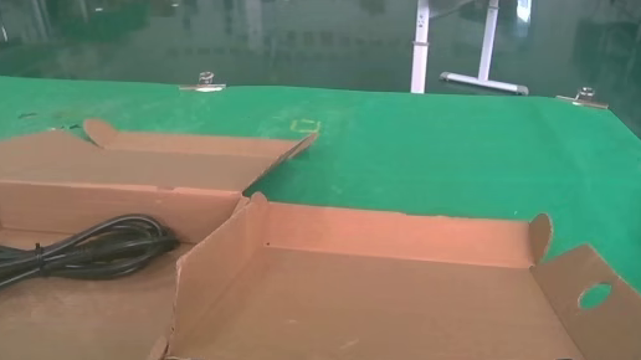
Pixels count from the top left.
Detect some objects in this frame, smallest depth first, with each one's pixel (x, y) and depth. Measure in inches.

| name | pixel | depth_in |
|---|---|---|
| metal binder clip | [585, 97] | 28.3 |
| metal binder clip | [205, 85] | 31.0 |

